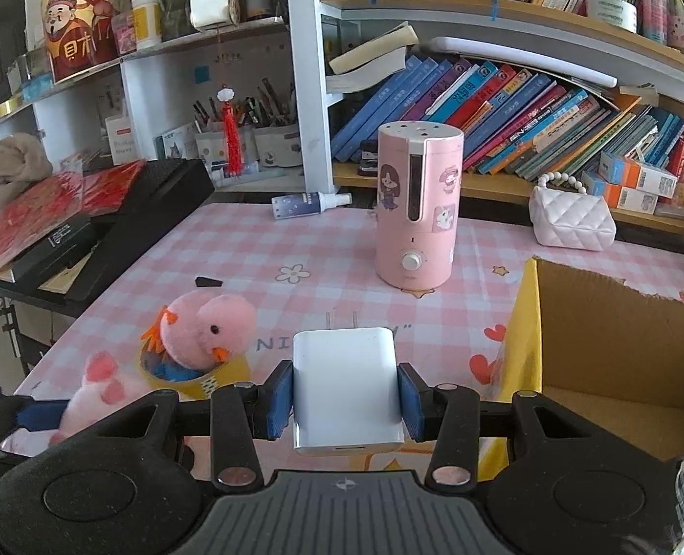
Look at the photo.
Need depth of the spot at pixel 416,361 from the camera. Round it.

0.30 metres

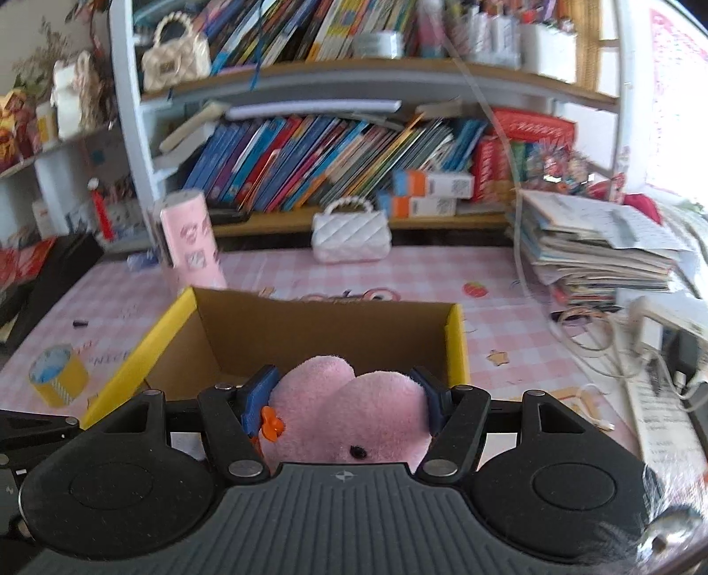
Need depth of the spot at pixel 434,341 from the camera. Round it.

0.26 metres

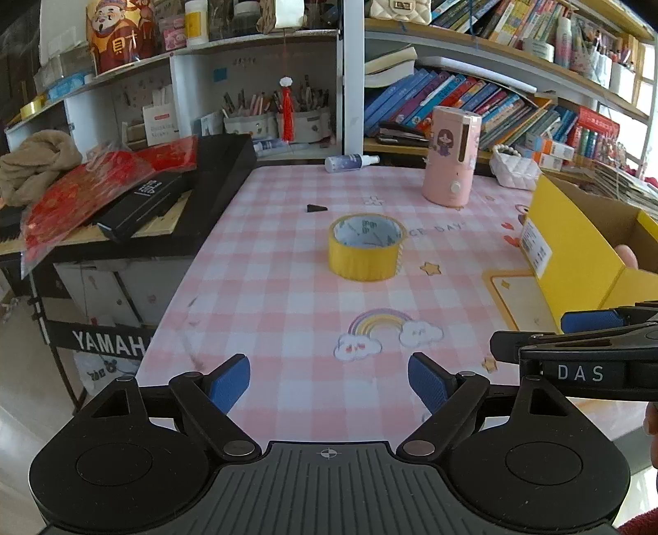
Need depth of the spot at pixel 429,241 from the camera. Round it.

0.40 metres

